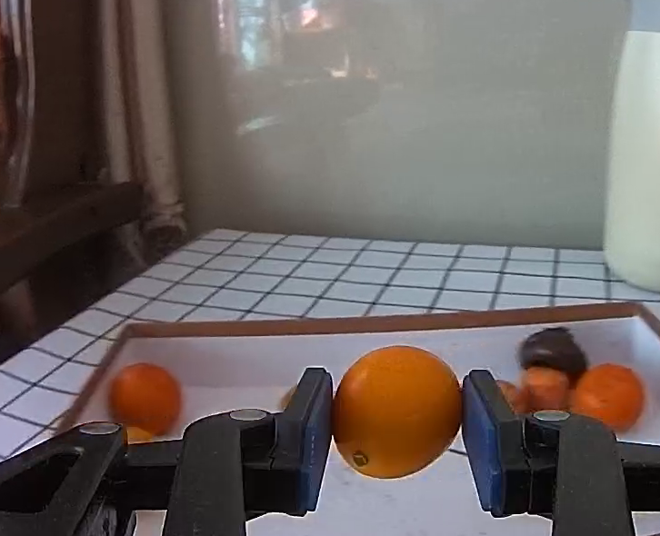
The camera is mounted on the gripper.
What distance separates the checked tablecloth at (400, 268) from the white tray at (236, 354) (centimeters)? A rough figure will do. It comes to 25 cm.
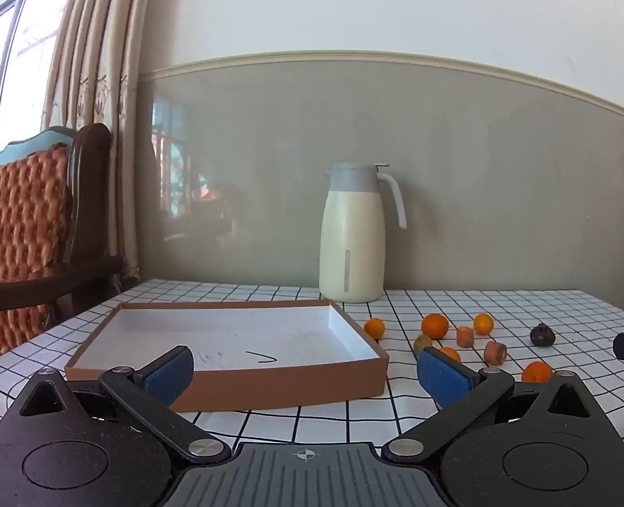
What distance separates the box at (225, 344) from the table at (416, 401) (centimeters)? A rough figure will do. It comes to 27 cm.
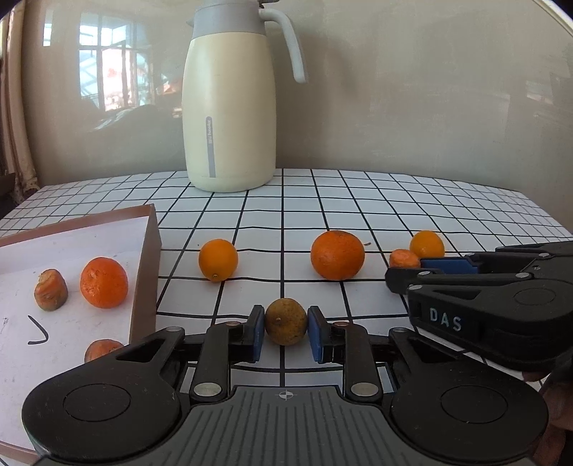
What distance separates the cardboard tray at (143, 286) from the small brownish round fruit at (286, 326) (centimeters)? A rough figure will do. It comes to 9 cm.
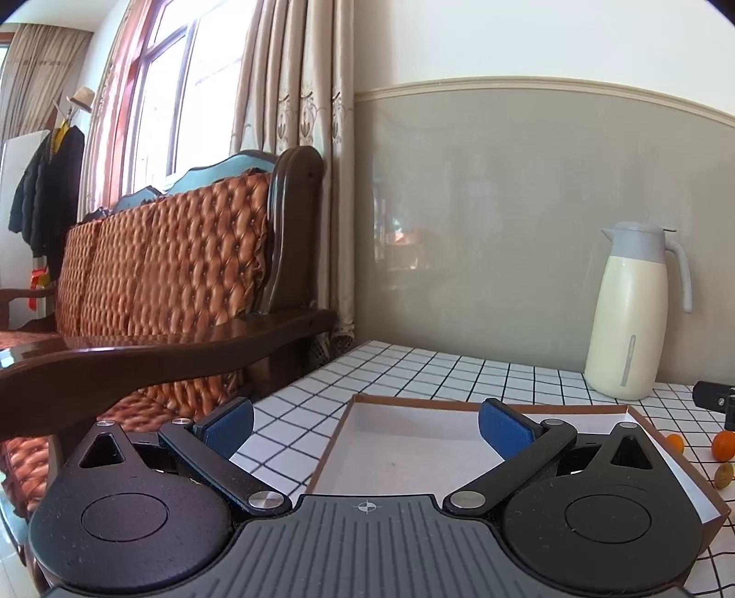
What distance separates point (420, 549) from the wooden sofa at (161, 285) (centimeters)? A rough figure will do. It comes to 87 cm.
